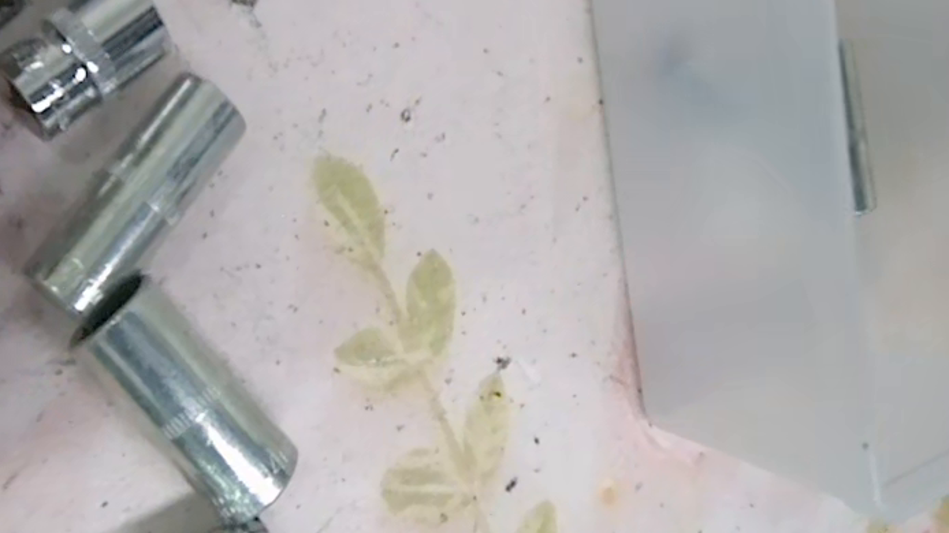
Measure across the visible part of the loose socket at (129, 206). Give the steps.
True span ≈ 4.8 cm
Opposite edges: (54, 304), (219, 91)
Span in pixels = √((219 − 54)² + (304 − 91)²) = 269 px
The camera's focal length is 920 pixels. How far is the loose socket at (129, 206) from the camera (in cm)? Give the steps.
Distance = focal length × true span / span in pixels = 920 × 4.8 / 269 = 16.4 cm
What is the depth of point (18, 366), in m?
0.174
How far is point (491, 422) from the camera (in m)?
0.227
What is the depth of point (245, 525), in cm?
18.4
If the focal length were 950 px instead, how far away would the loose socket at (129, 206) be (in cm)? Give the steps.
Distance = focal length × true span / span in pixels = 950 × 4.8 / 269 = 17.0 cm
